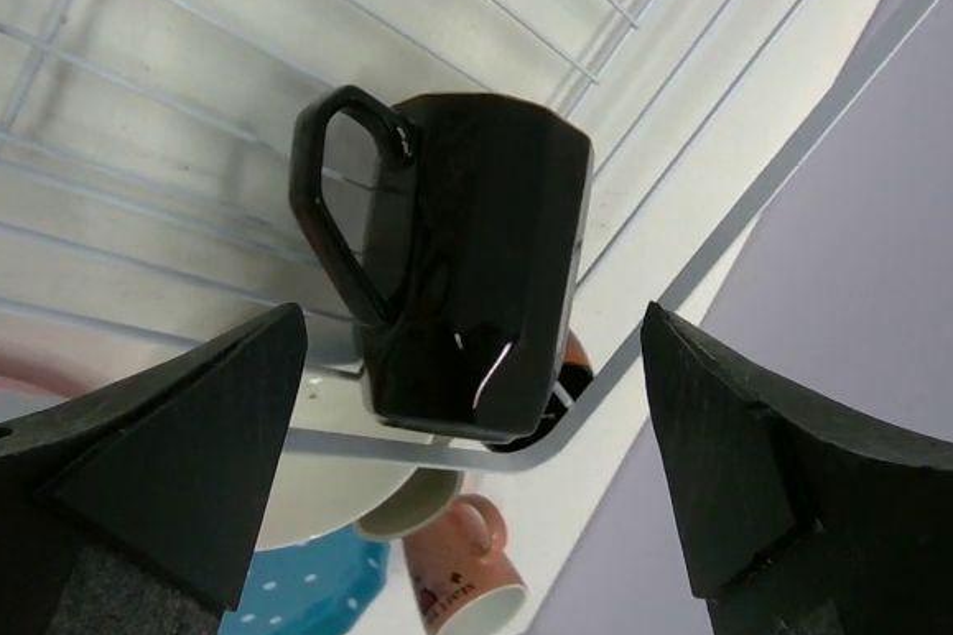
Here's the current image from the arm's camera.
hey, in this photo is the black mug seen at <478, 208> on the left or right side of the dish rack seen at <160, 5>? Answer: Right.
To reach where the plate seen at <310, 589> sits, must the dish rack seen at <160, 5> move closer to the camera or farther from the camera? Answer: Farther.
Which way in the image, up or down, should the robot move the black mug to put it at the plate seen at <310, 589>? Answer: Down.
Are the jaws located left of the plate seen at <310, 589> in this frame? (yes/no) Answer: No.
